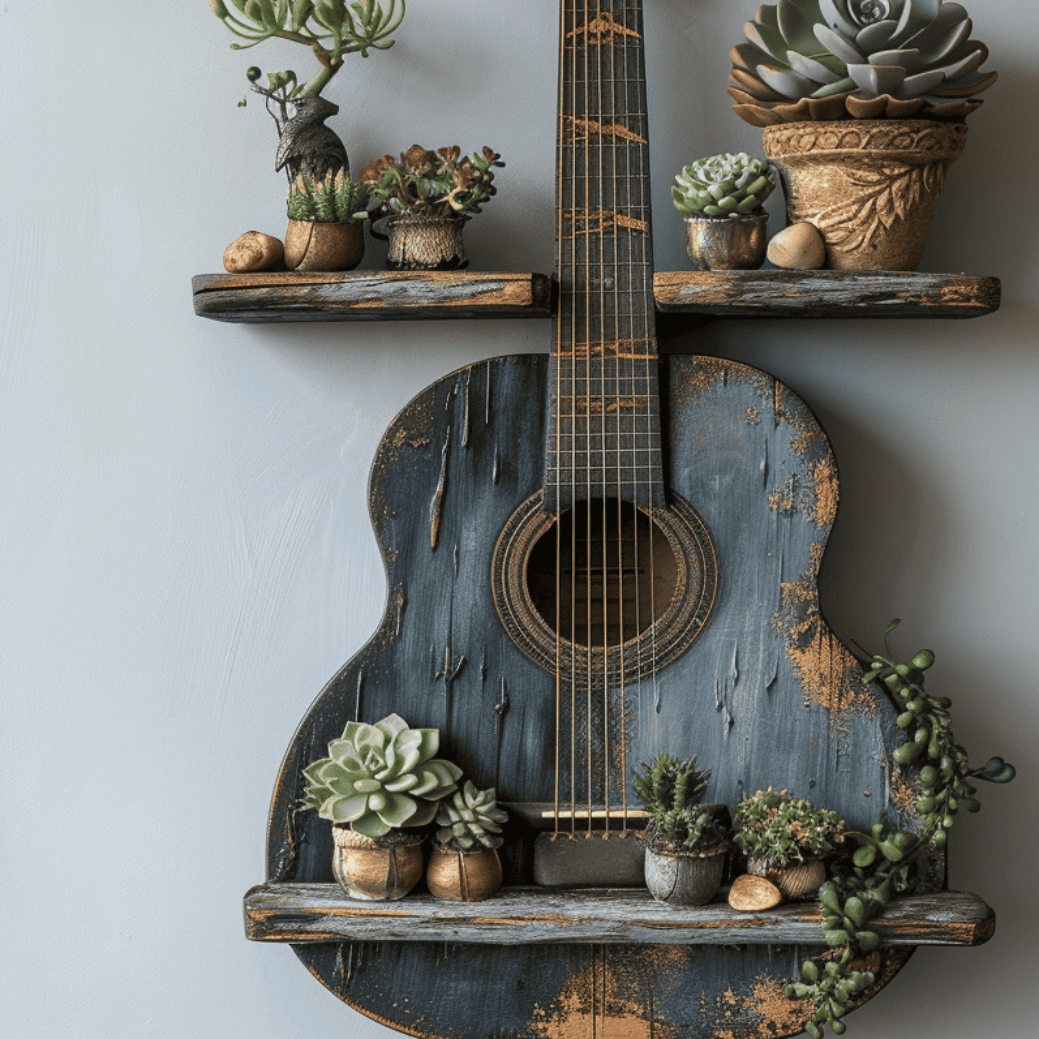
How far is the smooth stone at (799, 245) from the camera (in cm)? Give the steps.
Opposite edges: (767, 247), (825, 247)
Actual size: about 5.3 cm
Size in the image = 825 - 767 = 58 px
Focal length: about 1270 px
Distance = focal length * actual size / size in the image = 1270 * 5.3 / 58 = 116.1 cm
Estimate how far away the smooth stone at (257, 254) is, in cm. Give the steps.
Opposite edges: (224, 252), (284, 252)
Actual size: about 5.6 cm
Size in the image = 284 - 224 = 60 px
Distance = focal length * actual size / size in the image = 1270 * 5.6 / 60 = 118.5 cm
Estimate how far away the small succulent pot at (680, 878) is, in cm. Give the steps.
Opposite edges: (644, 874), (721, 874)
Actual size: about 6.8 cm
Size in the image = 721 - 644 = 77 px
Distance = focal length * actual size / size in the image = 1270 * 6.8 / 77 = 112.2 cm
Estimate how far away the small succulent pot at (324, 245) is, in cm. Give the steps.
Opposite edges: (284, 246), (364, 248)
Actual size: about 7.5 cm
Size in the image = sqrt((364 - 284)^2 + (248 - 246)^2) = 80 px
Distance = focal length * actual size / size in the image = 1270 * 7.5 / 80 = 119.1 cm
